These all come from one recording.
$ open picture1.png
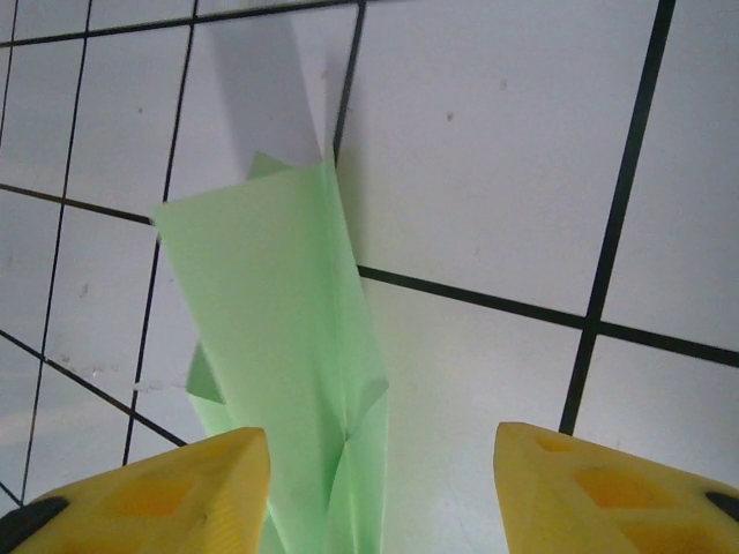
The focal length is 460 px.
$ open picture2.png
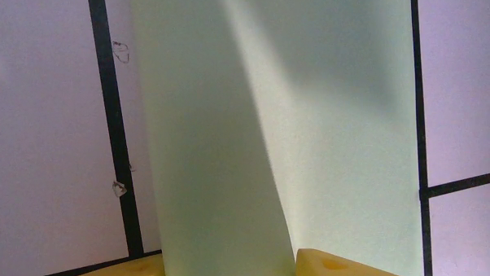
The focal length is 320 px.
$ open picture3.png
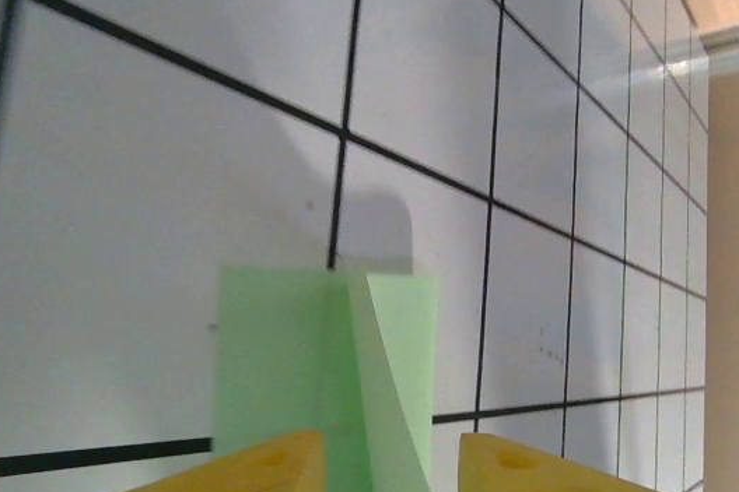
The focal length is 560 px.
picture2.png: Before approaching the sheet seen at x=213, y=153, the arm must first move 5 millimetres to the left and 35 millimetres up.
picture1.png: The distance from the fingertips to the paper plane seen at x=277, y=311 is 61 millimetres.
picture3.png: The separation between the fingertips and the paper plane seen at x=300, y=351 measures 84 millimetres.
